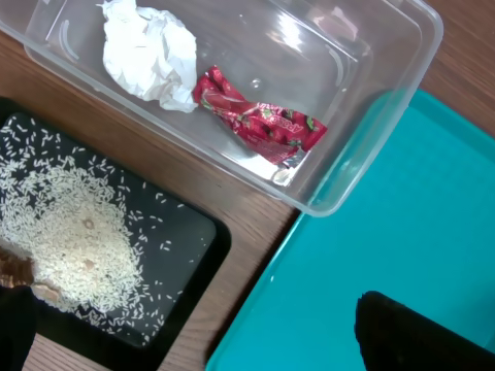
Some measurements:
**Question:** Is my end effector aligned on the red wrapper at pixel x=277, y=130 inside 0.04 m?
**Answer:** No

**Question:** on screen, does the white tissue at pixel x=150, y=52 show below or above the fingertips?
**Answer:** Above

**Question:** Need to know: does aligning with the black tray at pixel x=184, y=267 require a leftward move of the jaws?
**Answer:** Yes

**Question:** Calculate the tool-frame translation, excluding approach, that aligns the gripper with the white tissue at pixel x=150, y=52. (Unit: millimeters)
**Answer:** Left by 44 mm, up by 48 mm

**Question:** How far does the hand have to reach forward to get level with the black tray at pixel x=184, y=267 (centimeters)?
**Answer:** 21.9 cm

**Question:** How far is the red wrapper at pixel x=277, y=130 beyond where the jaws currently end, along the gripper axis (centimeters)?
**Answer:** 22.9 cm

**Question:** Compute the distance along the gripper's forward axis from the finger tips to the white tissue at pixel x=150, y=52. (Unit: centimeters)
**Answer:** 25.7 cm

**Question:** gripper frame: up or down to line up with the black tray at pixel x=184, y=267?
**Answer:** Down

